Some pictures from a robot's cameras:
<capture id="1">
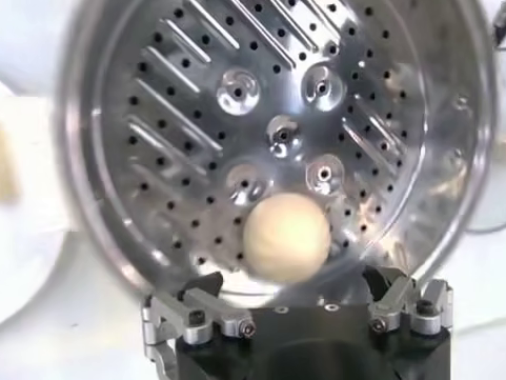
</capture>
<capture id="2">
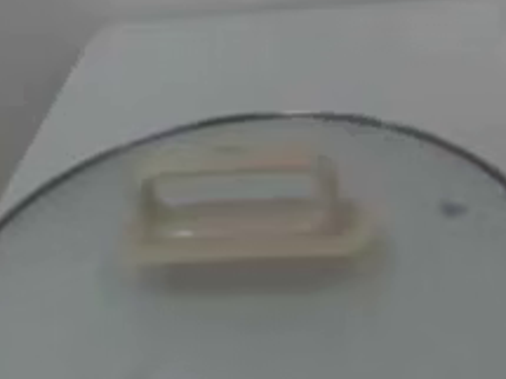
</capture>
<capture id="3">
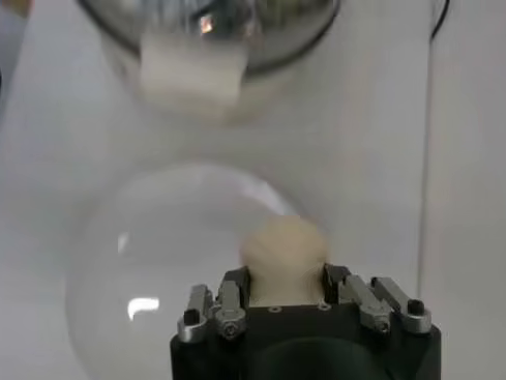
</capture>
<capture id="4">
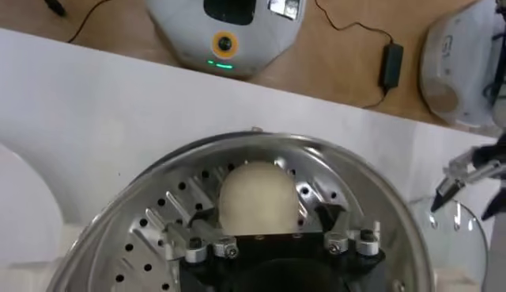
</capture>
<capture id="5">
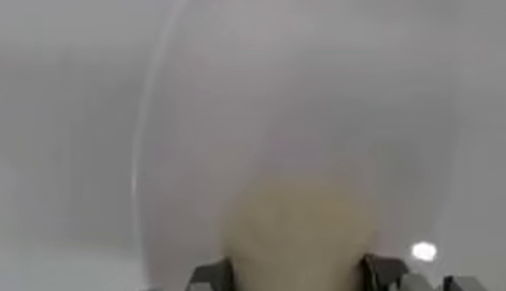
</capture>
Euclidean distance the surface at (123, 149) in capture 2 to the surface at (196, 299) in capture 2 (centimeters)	15.1
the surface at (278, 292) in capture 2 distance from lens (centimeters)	33.7
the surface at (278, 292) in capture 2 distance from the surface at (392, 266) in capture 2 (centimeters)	5.2
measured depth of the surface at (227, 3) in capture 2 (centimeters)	61.8
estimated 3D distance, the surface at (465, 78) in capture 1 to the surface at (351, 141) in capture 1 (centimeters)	10.1
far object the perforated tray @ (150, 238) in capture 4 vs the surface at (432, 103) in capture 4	surface at (432, 103) in capture 4
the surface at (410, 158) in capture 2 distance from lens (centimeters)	41.3
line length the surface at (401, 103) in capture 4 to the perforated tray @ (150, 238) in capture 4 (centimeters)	151.1
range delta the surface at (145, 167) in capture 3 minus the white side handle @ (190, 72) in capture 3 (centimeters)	17.4
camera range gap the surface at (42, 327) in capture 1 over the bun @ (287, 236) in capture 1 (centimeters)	16.5
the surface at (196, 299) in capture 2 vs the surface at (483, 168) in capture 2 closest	surface at (196, 299) in capture 2
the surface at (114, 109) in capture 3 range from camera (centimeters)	46.7
